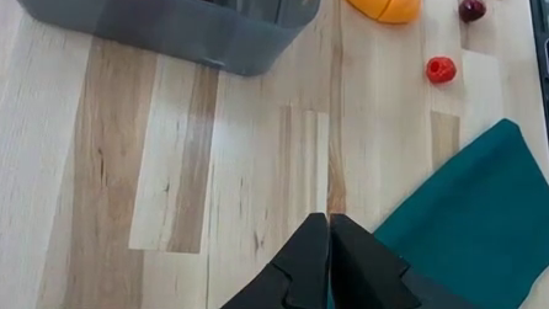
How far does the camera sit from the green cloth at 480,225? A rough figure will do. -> Roughly 31 cm.
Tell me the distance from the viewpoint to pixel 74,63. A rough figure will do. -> About 28 cm from the camera.
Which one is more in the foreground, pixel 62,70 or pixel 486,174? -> The closer one is pixel 62,70.
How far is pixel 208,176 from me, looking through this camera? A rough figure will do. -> Close to 28 cm.
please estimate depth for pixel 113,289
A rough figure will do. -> Roughly 24 cm from the viewpoint.
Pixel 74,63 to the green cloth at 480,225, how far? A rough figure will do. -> Roughly 33 cm in a straight line.
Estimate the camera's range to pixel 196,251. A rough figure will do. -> The camera is 26 cm from pixel 196,251.
